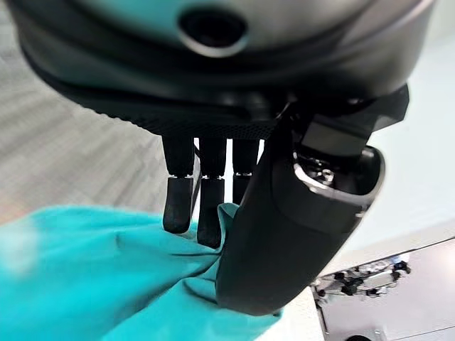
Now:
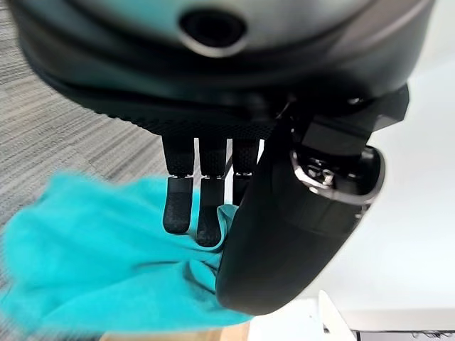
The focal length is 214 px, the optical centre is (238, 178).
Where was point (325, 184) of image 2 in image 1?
on the gripper
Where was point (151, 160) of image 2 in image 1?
[143, 190]
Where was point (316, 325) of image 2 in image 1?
hidden
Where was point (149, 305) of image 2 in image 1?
hidden
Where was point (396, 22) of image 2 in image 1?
on the gripper
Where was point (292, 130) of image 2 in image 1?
on the gripper
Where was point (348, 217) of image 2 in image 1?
on the gripper
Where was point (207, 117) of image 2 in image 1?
on the gripper
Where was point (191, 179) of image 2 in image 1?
on the gripper
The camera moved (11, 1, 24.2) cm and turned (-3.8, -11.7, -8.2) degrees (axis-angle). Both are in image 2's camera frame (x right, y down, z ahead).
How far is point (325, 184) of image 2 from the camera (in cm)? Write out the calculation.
Same point in image 1: it moves with the camera, so can't triangulate
Depth ~ 6.2 cm
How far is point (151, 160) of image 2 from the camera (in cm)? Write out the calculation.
Same point in image 1: (143, 190)
Lens distortion: small
With the camera's turn undone = (143, 190) rotated by (3.8, 11.7, 8.2) degrees = (192, 166)
Disparity in x = 192 - 151 = 41 px
Pixels from centre = 192 - 238 = -46 px
Depth = (focal length * move right - pixels from centre * move ahead) / disparity = (214 * 11 - (-46) * 24.2) / 41 = (2354 - (-1113.2)) / 41 = 3467.2 / 41 = 84.6 cm
